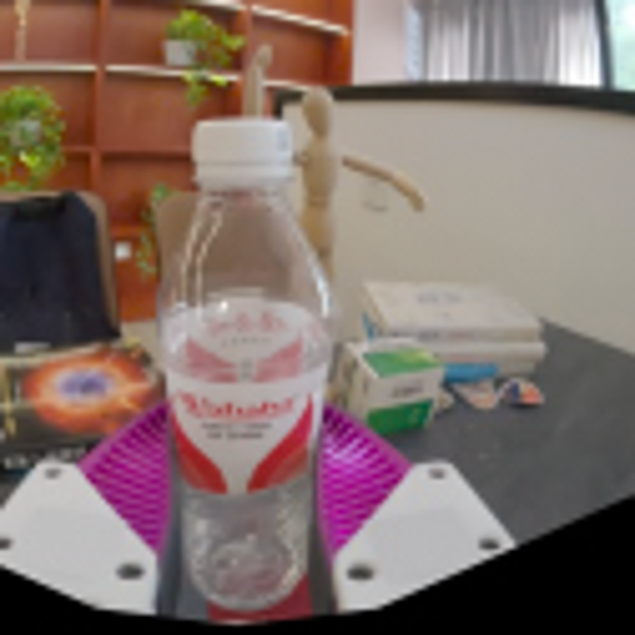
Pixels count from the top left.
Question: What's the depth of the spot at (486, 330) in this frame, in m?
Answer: 0.532 m

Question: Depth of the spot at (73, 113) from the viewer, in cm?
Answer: 177.0 cm

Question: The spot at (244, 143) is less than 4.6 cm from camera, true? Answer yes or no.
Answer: no

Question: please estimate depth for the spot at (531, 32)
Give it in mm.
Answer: 2134 mm

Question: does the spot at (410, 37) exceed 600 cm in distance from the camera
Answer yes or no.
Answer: no

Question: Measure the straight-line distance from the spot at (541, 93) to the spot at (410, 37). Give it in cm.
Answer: 267.1 cm

